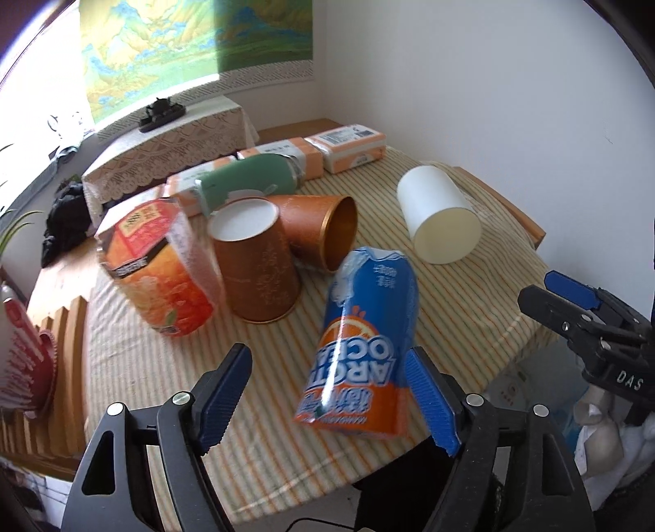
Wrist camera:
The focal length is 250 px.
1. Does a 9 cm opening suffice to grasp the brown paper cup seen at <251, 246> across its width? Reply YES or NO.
YES
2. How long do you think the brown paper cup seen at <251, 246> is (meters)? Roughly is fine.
Approx. 0.10 m
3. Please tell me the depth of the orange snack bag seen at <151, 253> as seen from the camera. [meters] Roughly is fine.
Approx. 0.13 m
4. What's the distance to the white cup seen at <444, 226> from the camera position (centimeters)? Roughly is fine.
Approx. 21 cm
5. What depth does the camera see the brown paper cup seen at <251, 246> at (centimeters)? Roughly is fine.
Approx. 15 cm
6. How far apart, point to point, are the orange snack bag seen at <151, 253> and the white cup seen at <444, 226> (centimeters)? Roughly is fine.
Approx. 23 cm
